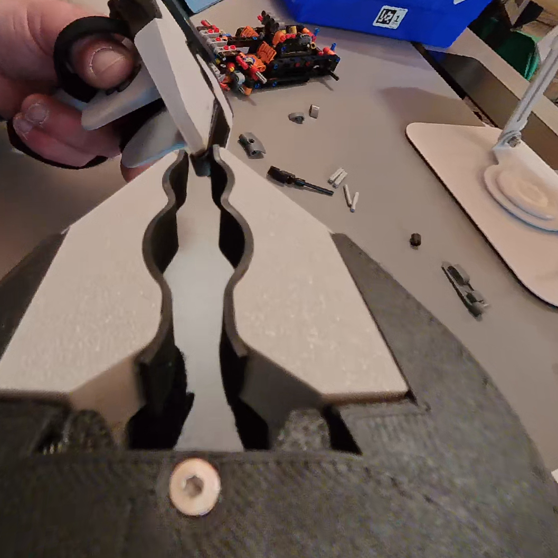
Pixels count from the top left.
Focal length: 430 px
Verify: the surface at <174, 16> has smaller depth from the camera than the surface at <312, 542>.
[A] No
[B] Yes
A
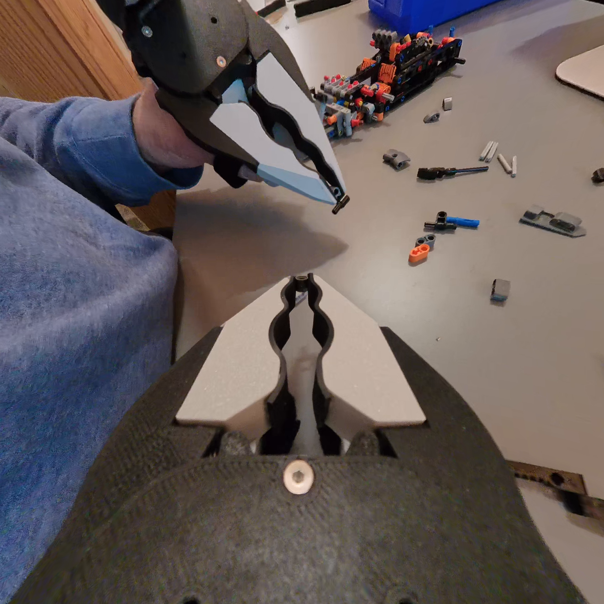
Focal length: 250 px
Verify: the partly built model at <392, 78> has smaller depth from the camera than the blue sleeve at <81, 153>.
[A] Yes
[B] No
B
